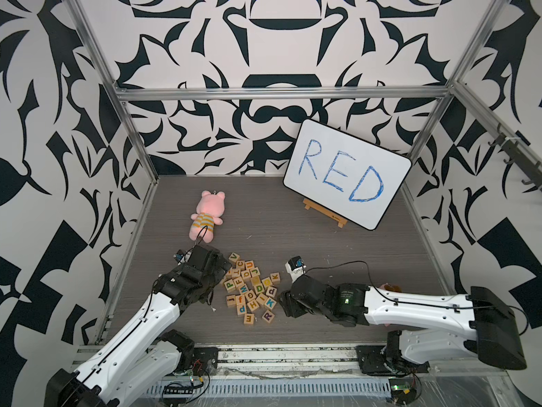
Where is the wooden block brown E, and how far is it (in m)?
(248, 318), 0.809 m
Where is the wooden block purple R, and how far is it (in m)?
(268, 316), 0.811 m
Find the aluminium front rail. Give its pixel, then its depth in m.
(233, 361), 0.769 m
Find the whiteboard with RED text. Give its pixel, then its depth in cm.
(358, 180), 95.8 cm
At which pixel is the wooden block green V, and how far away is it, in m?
(234, 257), 0.937 m
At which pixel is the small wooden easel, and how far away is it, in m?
(342, 220), 1.019 m
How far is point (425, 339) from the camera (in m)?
0.581
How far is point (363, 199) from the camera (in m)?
0.958
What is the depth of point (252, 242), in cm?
101.3
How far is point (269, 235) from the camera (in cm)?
102.3
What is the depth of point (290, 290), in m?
0.610
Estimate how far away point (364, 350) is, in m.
0.768
